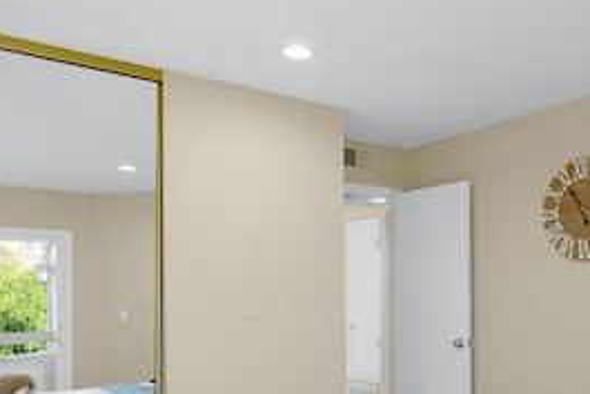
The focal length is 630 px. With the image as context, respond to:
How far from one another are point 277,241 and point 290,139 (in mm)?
625

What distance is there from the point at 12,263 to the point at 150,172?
79 centimetres

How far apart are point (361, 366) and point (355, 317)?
55 centimetres

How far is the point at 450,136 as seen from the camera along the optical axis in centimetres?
482

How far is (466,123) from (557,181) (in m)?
0.82

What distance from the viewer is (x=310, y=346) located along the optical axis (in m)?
3.79

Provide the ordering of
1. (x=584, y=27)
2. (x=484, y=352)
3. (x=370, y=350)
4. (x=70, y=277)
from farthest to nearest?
(x=370, y=350) > (x=484, y=352) > (x=70, y=277) > (x=584, y=27)

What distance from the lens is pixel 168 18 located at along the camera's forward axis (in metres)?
3.08

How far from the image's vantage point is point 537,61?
3.29 metres

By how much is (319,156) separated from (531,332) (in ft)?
5.90

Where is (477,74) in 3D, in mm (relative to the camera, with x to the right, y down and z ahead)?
(1017, -666, 3519)

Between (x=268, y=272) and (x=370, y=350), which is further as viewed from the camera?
(x=370, y=350)

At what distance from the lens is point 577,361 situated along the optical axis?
361 centimetres

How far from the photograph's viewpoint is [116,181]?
11.7 feet

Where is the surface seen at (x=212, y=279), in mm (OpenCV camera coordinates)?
(-430, 468, 3603)

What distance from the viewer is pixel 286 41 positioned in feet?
10.6

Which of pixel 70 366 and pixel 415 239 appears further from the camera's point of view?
pixel 415 239

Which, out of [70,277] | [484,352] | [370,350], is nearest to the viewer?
[70,277]

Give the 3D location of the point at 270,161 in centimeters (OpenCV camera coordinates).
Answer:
(-11, -19, 388)

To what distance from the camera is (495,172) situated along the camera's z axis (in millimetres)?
4401

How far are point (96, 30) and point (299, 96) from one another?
3.85 ft

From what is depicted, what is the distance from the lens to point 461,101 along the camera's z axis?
3.97m

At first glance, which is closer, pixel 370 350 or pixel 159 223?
pixel 159 223
